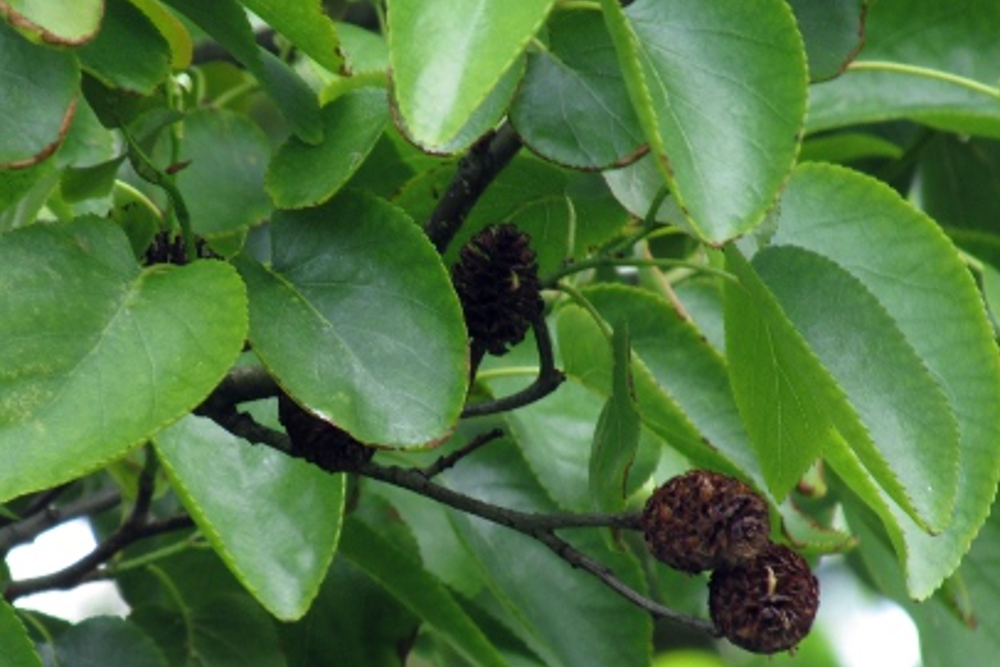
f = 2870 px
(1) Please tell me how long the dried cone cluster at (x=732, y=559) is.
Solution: 0.035 m.
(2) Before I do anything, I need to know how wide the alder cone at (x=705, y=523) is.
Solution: 0.017 m.
